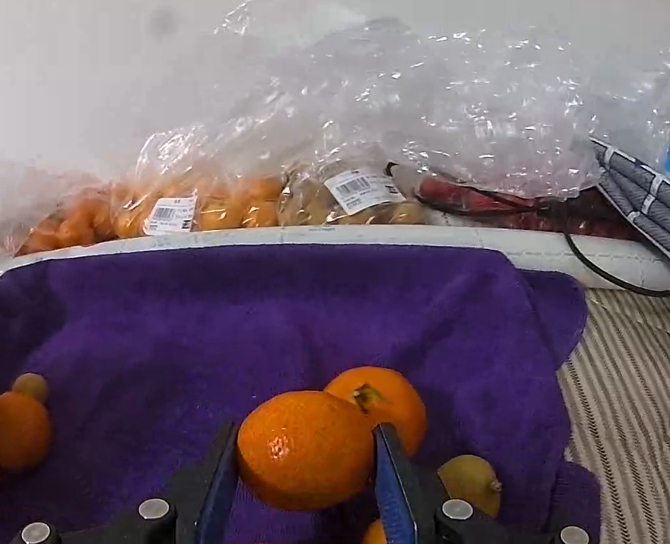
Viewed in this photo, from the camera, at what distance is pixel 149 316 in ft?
0.784

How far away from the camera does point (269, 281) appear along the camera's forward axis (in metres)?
0.236

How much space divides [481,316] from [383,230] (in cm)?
8.6

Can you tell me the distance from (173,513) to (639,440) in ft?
0.663

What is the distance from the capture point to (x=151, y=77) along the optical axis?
0.350 m

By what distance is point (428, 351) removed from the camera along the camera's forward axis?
7.35 inches

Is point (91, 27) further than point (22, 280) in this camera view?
Yes

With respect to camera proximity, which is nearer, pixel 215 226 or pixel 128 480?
pixel 128 480

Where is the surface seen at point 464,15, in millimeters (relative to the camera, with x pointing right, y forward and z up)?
(126, 312, 249)

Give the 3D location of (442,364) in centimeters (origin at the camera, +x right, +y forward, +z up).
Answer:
(5.1, 18.1, -4.2)

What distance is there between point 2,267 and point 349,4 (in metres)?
0.389

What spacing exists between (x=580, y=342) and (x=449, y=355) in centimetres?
9.1

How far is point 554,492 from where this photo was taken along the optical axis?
101 millimetres

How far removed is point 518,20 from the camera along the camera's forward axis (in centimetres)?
30.7

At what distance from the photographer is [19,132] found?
37.0 centimetres

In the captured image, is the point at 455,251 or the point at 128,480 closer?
the point at 128,480

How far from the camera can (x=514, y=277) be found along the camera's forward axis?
0.193 m
